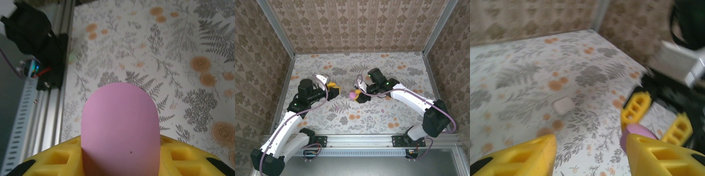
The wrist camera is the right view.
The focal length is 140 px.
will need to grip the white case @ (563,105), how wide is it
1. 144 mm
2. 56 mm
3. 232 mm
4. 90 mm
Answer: 2. 56 mm
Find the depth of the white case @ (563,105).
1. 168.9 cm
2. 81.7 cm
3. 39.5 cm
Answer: 3. 39.5 cm
